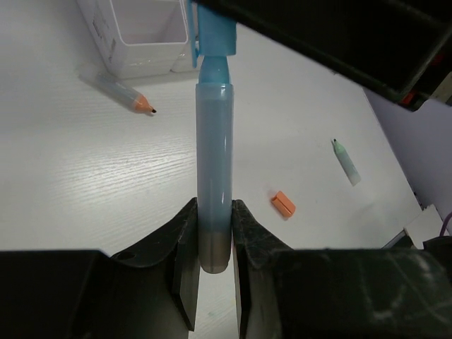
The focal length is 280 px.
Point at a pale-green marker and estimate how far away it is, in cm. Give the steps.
Position in the image: (346, 161)
Edges: (333, 139), (357, 183)
Size in the image = √((357 − 333)² + (183 − 139)²) = 50 px
Real size ≈ 10.6 cm
Depth = focal length × real size ÷ size in the image = 280 × 10.6 ÷ 50 = 59.4 cm
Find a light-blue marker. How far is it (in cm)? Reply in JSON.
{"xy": [214, 140], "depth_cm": 10.5}
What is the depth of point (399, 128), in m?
0.750
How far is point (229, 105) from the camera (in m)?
0.103
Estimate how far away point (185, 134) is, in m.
0.402
